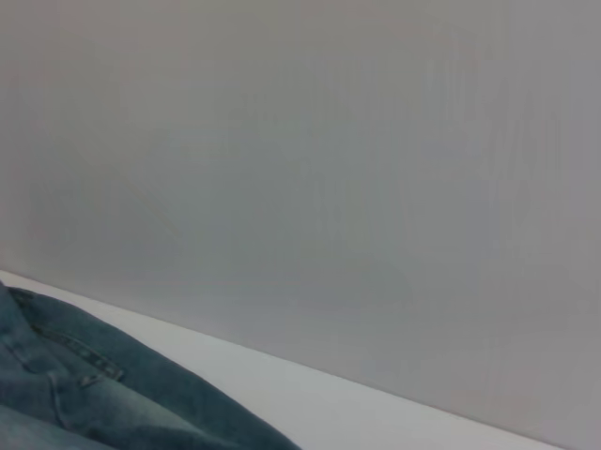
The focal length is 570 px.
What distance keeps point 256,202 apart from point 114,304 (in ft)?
0.618

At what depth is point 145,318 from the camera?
0.491 meters

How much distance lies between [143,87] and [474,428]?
334 mm

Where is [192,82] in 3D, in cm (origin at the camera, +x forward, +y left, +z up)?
(38.7, 7.7, 9.9)

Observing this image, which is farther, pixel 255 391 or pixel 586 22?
pixel 255 391

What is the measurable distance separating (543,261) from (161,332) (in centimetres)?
30.1

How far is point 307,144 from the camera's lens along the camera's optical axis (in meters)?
0.372

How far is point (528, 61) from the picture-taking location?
0.306 metres

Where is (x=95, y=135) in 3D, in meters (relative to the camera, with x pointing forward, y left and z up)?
(0.439, 0.162, 0.070)

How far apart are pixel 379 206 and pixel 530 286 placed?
104 mm

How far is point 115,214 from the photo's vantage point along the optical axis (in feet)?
1.518

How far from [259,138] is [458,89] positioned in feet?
0.437

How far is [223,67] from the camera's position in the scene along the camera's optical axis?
1.229 feet

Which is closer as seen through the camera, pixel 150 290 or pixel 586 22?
pixel 586 22

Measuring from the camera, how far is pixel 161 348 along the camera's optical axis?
0.457 meters

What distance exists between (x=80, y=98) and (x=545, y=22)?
0.323m

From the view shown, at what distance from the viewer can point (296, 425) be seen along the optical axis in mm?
392

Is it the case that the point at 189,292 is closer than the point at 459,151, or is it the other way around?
the point at 459,151

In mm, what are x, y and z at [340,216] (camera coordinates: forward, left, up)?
(382, -23, 7)

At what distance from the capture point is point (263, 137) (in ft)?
1.254

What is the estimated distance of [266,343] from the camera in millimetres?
453
